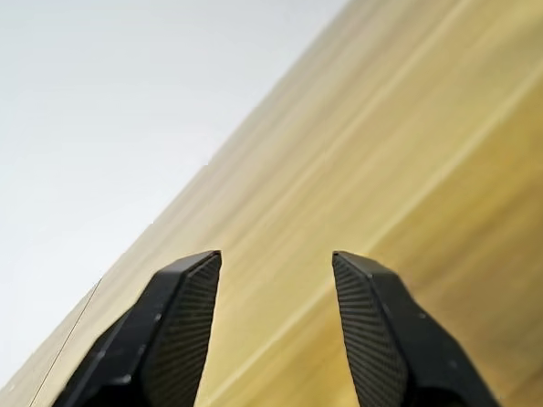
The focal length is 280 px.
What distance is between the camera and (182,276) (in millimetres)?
70

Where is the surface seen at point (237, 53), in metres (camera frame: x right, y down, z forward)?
(-0.065, -0.288, 0.563)

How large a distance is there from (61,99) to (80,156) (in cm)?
10.3

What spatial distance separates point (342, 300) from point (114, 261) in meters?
0.66

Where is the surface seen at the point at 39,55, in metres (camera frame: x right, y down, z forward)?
(-0.403, -0.257, 0.498)

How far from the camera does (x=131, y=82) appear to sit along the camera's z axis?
540 millimetres

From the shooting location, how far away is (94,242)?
23.78 inches

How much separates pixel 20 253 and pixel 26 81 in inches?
13.39

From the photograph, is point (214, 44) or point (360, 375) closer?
point (360, 375)

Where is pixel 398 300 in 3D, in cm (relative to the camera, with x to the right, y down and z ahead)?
(2.9, 2.3, 6.3)

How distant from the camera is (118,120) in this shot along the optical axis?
0.55 metres

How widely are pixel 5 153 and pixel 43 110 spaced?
11.1 centimetres

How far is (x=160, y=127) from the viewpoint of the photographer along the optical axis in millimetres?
574

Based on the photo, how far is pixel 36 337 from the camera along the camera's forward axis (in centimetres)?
61.5

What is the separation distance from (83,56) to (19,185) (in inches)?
10.90

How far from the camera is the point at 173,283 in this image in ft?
0.22

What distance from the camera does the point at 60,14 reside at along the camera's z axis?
48.9cm

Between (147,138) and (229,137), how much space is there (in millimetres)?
165

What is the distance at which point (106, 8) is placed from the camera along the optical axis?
0.50m

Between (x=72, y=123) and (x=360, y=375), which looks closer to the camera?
(x=360, y=375)

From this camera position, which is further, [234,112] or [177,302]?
[234,112]
